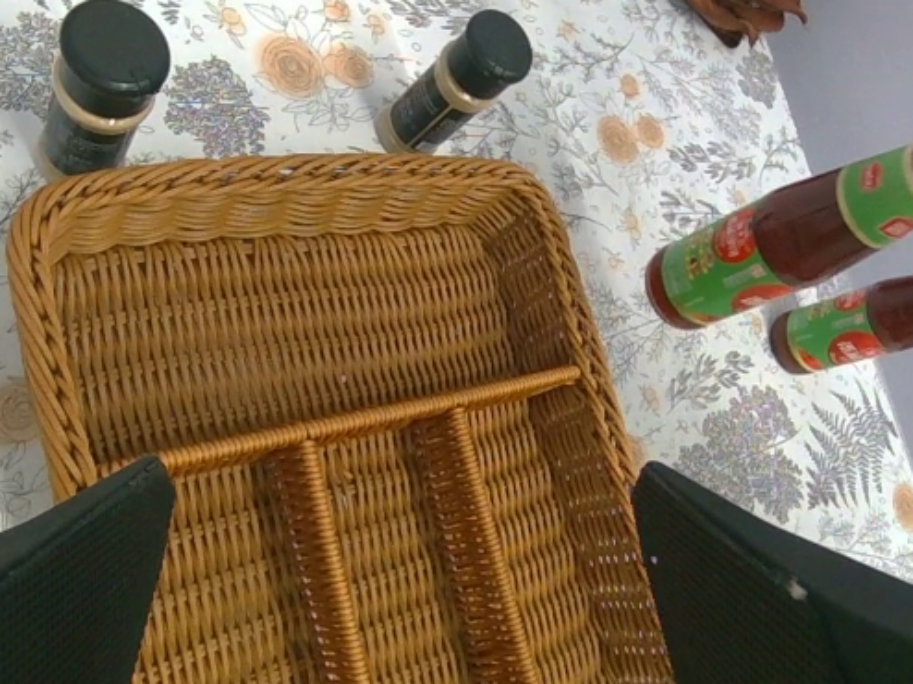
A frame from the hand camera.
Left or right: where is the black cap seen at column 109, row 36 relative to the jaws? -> left
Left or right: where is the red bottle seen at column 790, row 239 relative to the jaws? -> right
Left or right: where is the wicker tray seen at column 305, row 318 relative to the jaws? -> left
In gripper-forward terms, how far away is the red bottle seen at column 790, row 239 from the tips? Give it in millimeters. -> ~216 millimeters
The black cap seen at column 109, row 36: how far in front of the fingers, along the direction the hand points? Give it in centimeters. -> ~21.3 centimeters
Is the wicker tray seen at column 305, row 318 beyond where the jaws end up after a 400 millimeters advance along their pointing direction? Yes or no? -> no
